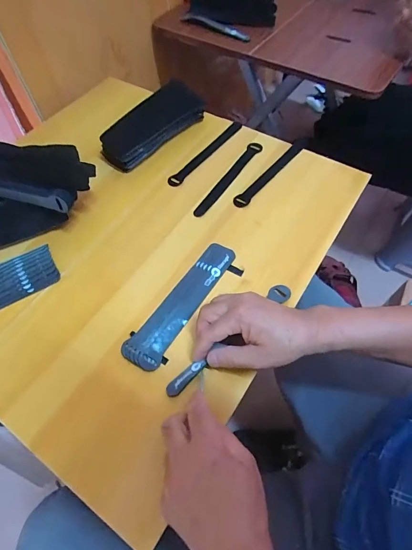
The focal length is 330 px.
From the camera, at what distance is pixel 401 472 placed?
0.292m

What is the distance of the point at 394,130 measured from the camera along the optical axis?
33.31 inches

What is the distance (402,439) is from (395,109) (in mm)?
816

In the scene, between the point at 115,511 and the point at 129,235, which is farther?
the point at 129,235

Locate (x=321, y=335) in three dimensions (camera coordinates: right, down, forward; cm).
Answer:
(12.1, 6.4, 34.4)

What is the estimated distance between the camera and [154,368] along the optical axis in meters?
0.392

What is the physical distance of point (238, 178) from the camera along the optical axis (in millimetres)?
541

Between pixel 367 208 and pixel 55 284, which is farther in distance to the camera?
pixel 367 208

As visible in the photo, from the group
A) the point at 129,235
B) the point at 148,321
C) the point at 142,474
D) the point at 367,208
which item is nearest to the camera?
the point at 142,474

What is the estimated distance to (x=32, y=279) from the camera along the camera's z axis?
0.448 m

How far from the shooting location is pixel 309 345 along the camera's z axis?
34.3cm

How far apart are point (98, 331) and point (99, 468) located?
15.0 cm

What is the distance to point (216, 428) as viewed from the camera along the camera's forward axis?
0.307 m

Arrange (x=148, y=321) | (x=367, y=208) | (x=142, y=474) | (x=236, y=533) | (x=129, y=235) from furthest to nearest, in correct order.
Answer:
(x=367, y=208), (x=129, y=235), (x=148, y=321), (x=142, y=474), (x=236, y=533)

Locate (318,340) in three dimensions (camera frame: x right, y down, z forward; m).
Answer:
(0.118, 0.068, 0.344)

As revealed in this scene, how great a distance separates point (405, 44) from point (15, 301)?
0.829 m

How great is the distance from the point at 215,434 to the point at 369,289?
99.5 cm

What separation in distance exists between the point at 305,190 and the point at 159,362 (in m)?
0.363

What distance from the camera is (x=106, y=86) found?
66.9 centimetres

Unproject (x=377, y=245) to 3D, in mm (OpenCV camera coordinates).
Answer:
(679, -118, 1298)

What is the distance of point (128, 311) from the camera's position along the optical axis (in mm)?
434

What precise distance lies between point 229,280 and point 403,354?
21.9 cm

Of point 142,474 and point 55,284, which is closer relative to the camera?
point 142,474
